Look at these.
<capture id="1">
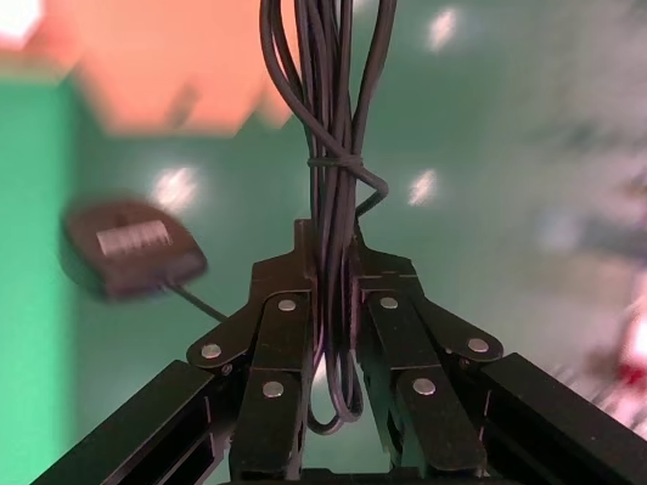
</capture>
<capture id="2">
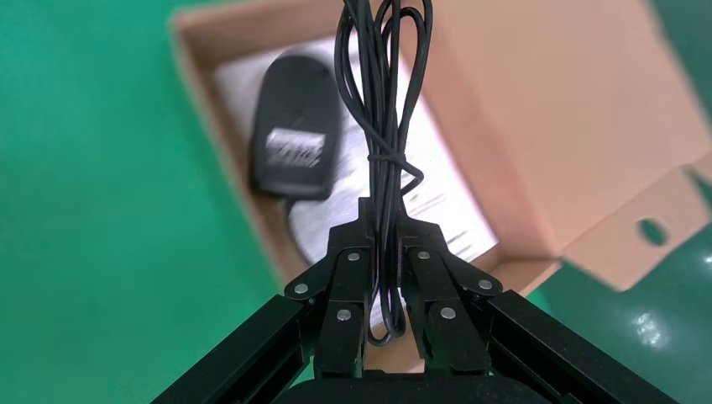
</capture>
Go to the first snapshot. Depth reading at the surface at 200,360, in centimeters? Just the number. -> 9.9
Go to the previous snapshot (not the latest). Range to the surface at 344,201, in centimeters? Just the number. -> 13.3
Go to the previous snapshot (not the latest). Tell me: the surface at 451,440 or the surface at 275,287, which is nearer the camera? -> surface at 451,440
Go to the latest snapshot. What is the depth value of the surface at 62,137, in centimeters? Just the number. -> 22.7
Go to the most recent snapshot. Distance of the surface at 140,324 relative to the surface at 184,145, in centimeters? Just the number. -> 11.7
